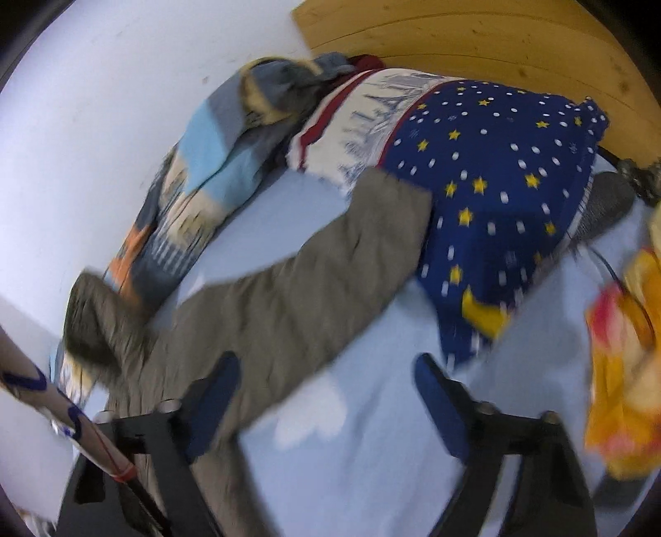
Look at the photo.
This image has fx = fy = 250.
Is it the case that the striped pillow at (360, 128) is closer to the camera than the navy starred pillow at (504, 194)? no
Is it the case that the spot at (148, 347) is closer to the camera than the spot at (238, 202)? yes
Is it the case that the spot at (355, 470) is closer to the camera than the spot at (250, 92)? yes
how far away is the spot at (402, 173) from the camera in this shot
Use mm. 278 millimeters
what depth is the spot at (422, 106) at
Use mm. 263 millimeters
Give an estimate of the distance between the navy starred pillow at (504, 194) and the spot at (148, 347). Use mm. 603 millimeters
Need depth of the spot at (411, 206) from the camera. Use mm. 247 millimeters
